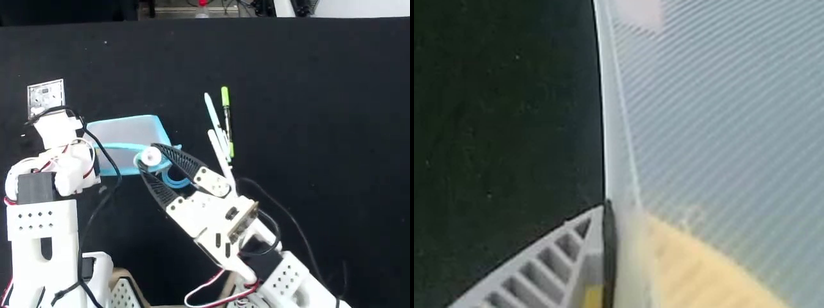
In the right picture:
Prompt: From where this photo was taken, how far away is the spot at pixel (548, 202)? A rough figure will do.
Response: Roughly 243 millimeters.

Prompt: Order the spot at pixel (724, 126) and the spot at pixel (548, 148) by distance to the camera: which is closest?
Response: The spot at pixel (724, 126).

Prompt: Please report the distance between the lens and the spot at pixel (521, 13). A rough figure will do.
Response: Looks like 248 millimeters.

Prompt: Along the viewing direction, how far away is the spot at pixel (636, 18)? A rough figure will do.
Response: The depth is 223 millimeters.

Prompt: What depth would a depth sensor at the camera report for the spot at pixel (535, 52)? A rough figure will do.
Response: I'd estimate 248 millimeters.

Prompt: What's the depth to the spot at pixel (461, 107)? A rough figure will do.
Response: That's 248 millimeters.

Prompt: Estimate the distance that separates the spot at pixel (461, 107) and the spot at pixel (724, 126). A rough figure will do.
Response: Roughly 93 millimeters.

